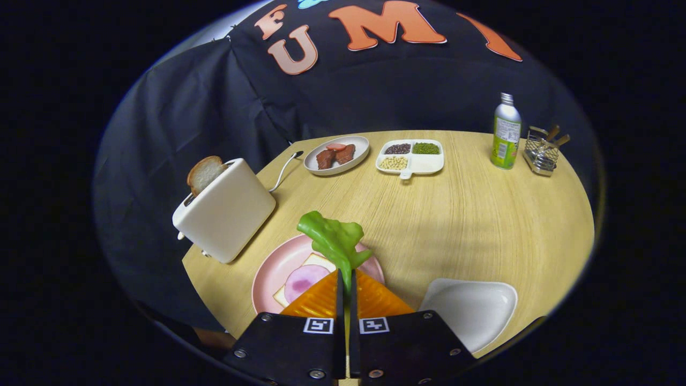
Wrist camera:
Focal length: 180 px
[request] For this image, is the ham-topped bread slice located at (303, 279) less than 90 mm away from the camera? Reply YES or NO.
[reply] NO.
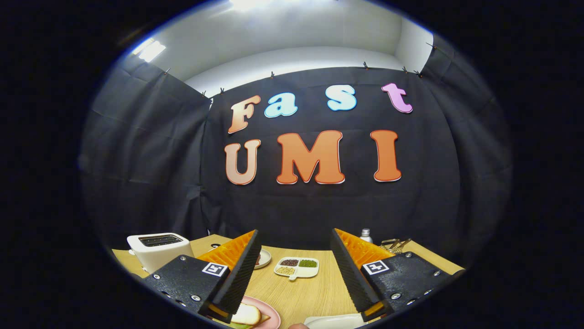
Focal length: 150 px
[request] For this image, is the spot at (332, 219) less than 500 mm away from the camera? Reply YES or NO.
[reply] NO.
